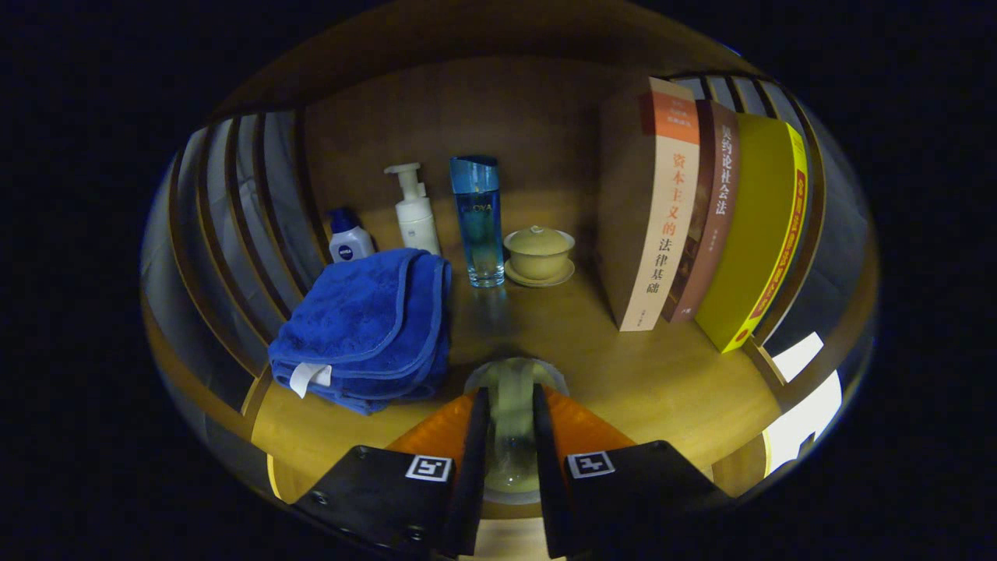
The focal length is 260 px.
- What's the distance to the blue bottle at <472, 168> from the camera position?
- 239mm
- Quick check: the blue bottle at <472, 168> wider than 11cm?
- no
